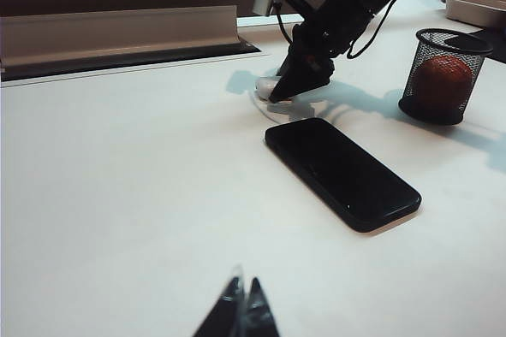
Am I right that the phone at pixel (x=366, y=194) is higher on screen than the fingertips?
yes
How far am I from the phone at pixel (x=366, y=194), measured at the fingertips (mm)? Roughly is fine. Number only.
264
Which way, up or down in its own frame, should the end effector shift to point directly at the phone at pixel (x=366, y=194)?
down
